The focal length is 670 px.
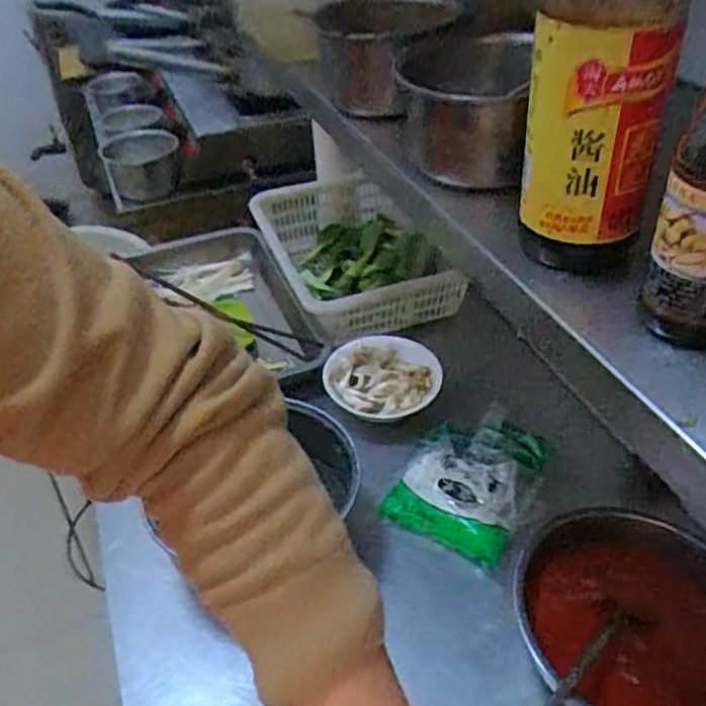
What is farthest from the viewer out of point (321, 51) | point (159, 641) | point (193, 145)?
point (193, 145)

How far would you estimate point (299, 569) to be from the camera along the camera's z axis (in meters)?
0.32

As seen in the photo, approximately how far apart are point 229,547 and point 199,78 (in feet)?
3.97

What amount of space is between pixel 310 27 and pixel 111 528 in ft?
1.75

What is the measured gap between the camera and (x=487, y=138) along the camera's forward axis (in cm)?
40.6

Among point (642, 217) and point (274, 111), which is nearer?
point (642, 217)

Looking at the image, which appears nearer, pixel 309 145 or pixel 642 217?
pixel 642 217

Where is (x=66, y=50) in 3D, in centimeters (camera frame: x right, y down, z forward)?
(-74.2, -78.4, 172.5)

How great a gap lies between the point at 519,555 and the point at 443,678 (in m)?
0.14

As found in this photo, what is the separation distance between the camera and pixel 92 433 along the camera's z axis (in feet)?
0.97

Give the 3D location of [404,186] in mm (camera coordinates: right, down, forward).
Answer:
(38, -122, 491)

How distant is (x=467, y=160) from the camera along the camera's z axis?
1.515 feet

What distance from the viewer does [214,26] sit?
4.471 feet

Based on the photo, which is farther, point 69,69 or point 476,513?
point 69,69

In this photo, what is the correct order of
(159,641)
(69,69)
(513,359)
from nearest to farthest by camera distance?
1. (159,641)
2. (513,359)
3. (69,69)

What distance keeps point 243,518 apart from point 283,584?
0.123ft

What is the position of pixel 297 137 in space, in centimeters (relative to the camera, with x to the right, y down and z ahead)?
(-9.2, -35.9, 110.9)

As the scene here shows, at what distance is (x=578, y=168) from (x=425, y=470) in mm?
459

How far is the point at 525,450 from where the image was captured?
729 millimetres

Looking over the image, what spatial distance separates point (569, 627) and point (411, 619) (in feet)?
0.48

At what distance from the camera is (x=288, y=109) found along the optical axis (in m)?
1.12

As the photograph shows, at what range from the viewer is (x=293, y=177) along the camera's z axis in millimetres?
1182

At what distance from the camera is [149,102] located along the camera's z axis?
145.3 cm
